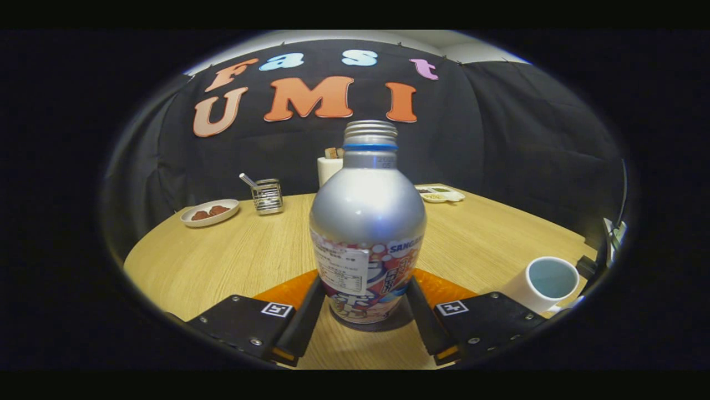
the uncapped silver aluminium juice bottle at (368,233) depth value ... 0.08 m
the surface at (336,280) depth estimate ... 0.10 m
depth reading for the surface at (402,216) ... 0.08 m
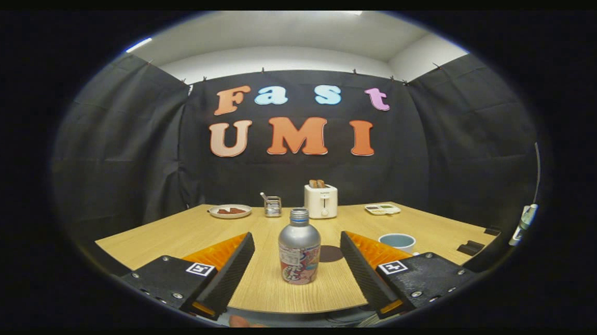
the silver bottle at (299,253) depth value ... 0.21 m
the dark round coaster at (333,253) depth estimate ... 0.34 m
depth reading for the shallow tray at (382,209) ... 0.69 m
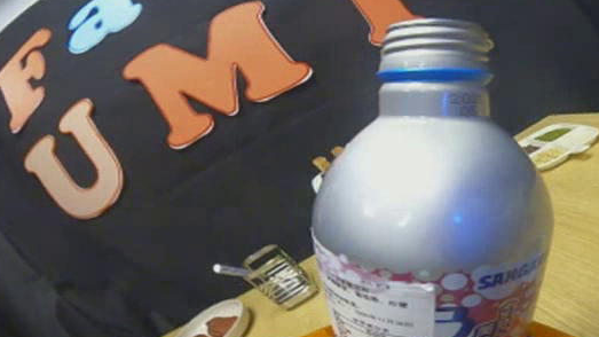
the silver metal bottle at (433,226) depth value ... 0.07 m
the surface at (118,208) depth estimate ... 0.74 m
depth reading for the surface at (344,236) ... 0.08 m
